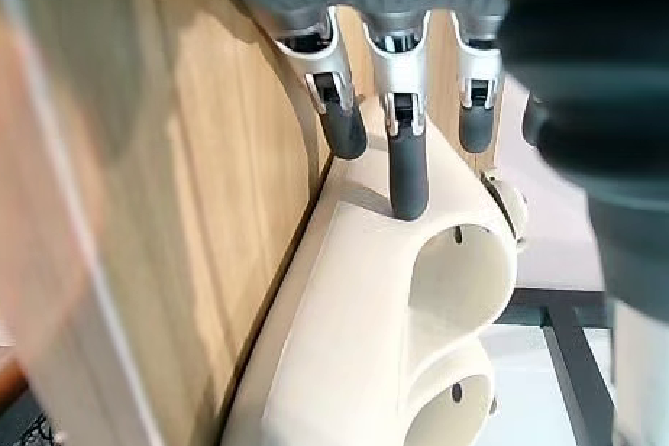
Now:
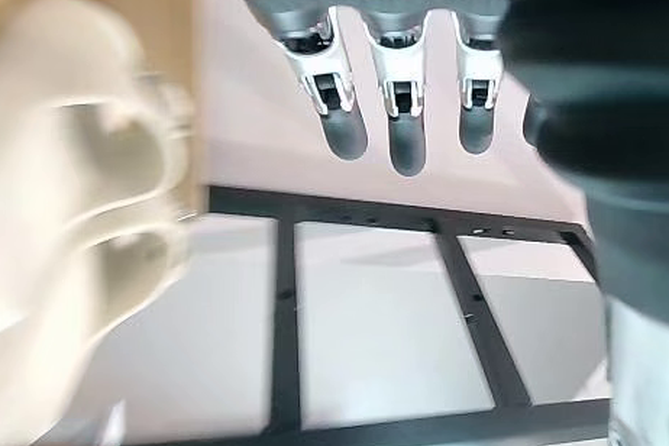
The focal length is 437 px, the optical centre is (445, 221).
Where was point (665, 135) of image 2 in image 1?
on the gripper
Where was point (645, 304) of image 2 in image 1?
on the gripper
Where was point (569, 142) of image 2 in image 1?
on the gripper
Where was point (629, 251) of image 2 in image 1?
on the gripper
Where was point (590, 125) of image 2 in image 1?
on the gripper
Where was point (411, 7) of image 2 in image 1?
on the gripper
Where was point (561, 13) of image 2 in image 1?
on the gripper
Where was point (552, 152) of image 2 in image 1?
on the gripper
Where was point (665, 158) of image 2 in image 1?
on the gripper
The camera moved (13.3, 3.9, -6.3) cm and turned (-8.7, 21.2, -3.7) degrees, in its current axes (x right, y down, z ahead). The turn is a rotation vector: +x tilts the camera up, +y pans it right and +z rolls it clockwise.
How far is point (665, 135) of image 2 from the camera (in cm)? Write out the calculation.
Match in image 1: it moves with the camera, so can't triangulate
Estimated depth ~ 5.5 cm
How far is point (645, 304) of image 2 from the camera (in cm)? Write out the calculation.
Match in image 1: it moves with the camera, so can't triangulate
Estimated depth ~ 6.8 cm
